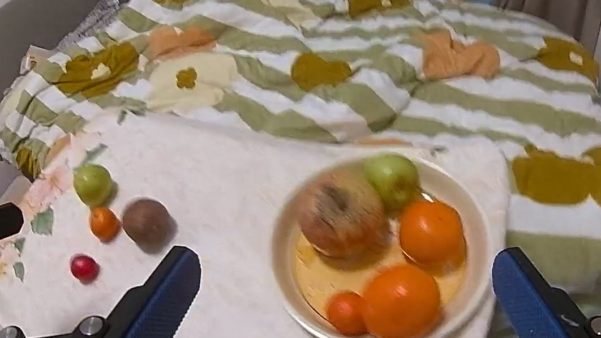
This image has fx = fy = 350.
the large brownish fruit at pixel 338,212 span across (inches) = 3
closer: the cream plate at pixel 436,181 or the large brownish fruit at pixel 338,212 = large brownish fruit
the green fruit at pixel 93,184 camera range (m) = 0.35
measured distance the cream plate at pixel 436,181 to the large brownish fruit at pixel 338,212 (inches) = 5
